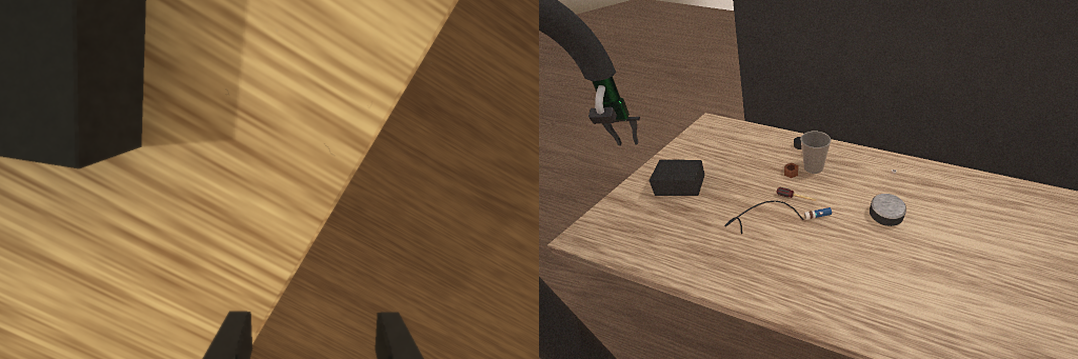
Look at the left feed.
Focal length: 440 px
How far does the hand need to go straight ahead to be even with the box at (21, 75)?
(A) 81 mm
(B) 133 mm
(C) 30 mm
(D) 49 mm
C
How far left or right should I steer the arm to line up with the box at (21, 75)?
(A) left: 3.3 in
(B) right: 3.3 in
A
